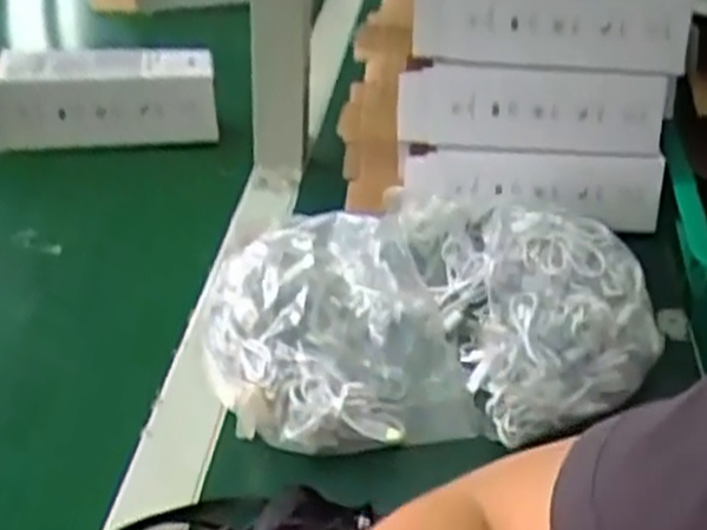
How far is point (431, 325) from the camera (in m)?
0.543
